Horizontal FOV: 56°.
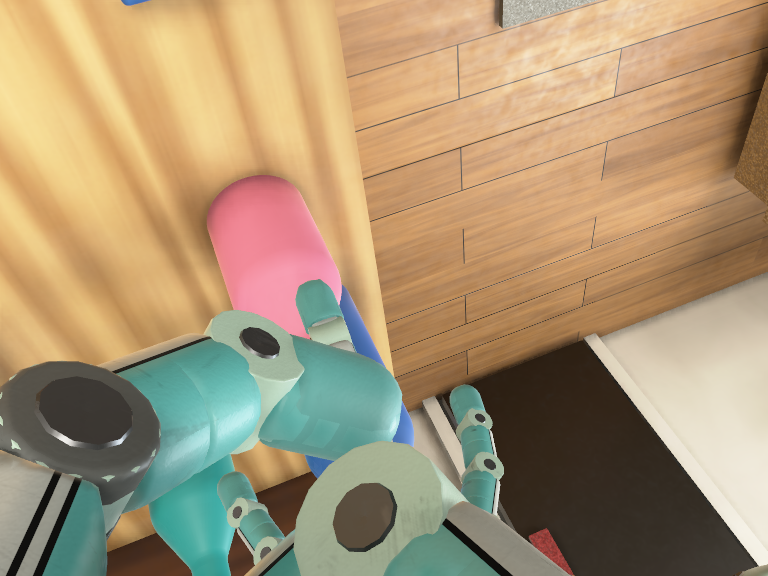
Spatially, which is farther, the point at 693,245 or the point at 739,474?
the point at 693,245

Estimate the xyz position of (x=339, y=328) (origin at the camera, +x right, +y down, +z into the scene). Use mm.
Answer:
(-20, 18, 314)

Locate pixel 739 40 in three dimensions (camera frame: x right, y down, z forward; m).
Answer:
(0.949, -0.661, 1.912)

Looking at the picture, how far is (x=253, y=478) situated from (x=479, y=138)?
1.213 meters

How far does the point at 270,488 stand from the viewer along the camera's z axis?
2.806ft

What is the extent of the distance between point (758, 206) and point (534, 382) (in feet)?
3.233

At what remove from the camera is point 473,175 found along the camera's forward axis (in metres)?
1.888

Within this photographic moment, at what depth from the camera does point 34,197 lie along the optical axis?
1.628ft

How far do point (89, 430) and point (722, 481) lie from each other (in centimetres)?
251.3

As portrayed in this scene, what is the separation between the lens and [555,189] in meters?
2.042

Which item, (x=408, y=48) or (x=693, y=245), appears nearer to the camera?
(x=408, y=48)

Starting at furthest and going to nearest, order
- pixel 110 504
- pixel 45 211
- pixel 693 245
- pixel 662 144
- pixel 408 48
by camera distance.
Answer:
pixel 693 245
pixel 662 144
pixel 408 48
pixel 45 211
pixel 110 504

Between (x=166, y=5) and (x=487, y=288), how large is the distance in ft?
6.095

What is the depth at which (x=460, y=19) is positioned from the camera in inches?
61.46

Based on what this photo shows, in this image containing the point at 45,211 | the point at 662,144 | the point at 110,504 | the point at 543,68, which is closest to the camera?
the point at 110,504

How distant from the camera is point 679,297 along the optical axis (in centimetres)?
270.1

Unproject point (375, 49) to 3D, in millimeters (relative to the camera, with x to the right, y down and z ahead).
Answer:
(-18, -511, 1535)

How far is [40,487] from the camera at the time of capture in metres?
0.068

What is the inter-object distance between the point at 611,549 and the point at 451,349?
76.9cm

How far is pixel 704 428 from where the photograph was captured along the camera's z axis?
2387 mm

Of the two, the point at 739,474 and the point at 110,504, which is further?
the point at 739,474

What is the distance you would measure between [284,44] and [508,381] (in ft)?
7.068

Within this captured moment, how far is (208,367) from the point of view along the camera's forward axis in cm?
9.7
